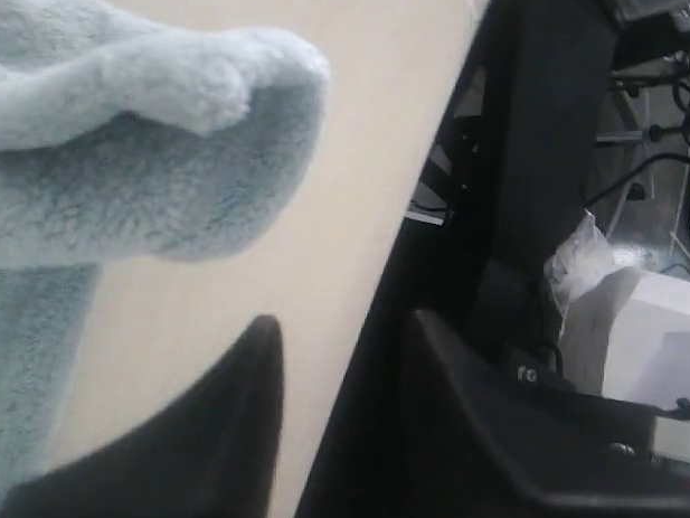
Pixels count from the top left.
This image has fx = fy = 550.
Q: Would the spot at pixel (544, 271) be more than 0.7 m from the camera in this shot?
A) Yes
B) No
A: B)
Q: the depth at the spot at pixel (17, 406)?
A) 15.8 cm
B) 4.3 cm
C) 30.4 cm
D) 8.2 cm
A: A)
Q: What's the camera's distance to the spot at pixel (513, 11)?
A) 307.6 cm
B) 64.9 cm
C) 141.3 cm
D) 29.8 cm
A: D)
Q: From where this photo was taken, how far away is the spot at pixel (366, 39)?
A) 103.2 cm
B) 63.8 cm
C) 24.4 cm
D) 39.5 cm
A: C)
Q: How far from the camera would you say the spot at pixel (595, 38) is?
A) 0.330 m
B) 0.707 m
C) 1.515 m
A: A)
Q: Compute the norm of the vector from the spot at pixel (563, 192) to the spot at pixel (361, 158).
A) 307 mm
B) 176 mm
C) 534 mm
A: B)
